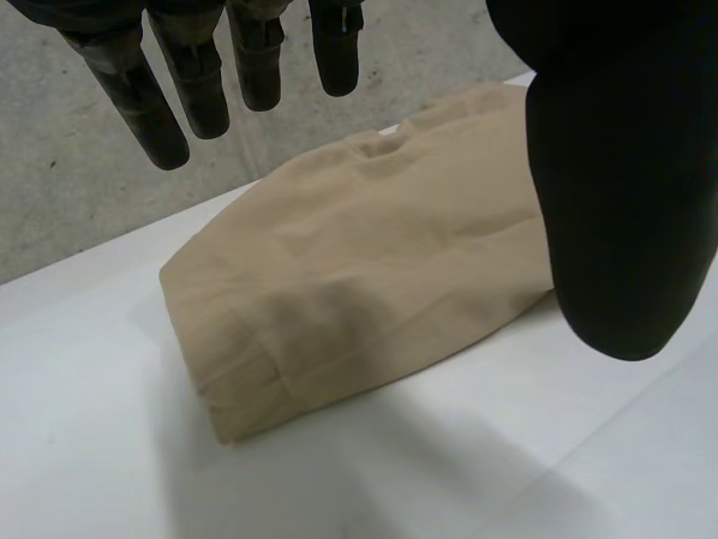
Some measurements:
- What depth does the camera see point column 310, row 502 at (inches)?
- About 7.0 in
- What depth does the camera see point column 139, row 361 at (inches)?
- About 11.6 in
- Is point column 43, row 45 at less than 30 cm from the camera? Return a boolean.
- False
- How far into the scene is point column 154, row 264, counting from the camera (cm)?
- About 43.1 cm
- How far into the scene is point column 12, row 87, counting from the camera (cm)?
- About 47.0 cm
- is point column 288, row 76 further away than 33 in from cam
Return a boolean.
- False
